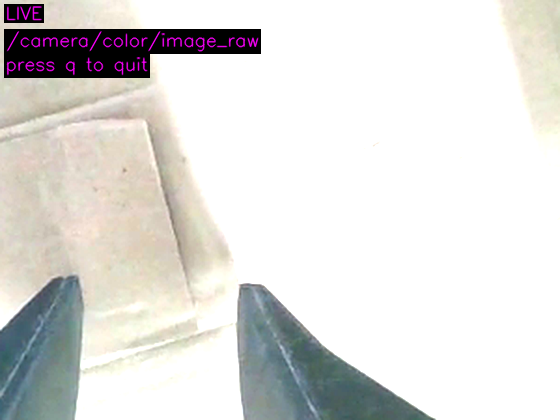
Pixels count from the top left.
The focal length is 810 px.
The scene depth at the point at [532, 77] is one hundred seventy millimetres.
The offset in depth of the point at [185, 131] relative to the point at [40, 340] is forty-five millimetres.
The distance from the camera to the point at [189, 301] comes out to one hundred sixty millimetres.
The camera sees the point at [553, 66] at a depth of one hundred seventy-one millimetres.
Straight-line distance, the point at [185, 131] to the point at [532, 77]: seventy-two millimetres.
